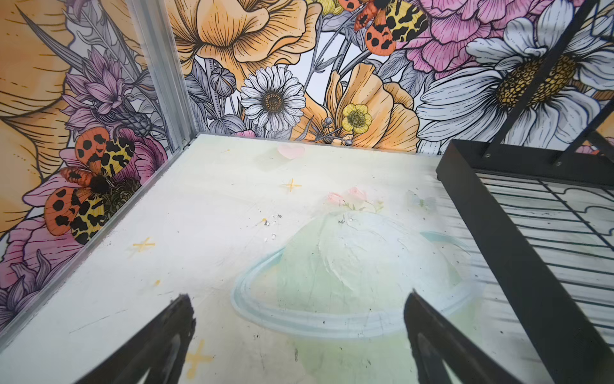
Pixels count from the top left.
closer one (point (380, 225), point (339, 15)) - Point (380, 225).
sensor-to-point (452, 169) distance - 0.30 m.
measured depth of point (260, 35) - 0.36 m.
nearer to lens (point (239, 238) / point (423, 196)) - Point (239, 238).
